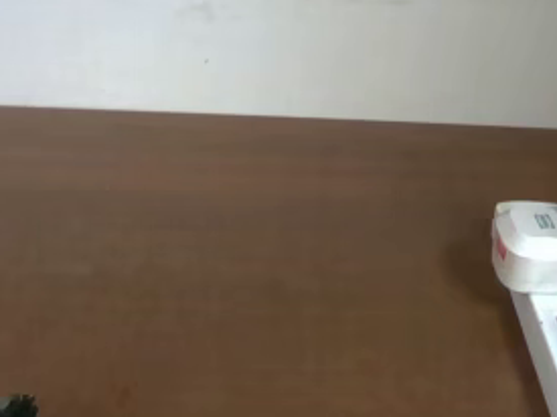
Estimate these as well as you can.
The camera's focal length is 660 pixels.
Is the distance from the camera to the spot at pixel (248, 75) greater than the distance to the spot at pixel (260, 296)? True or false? true
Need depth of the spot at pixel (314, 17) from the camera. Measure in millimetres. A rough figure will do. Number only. 565
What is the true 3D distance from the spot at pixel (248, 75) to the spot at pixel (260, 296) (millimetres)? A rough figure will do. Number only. 268
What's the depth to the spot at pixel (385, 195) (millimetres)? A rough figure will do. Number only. 499
